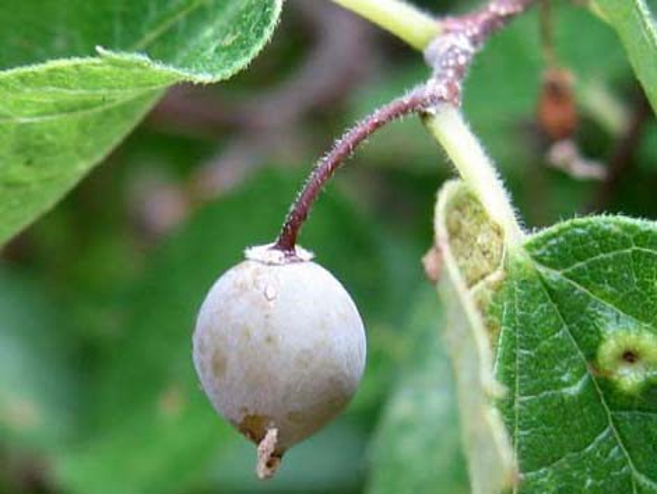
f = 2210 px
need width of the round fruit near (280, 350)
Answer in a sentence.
I'd put it at 8mm.
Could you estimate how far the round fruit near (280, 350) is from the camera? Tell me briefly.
Estimated at 101mm.
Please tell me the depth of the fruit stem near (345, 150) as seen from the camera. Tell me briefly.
Looks like 104mm.
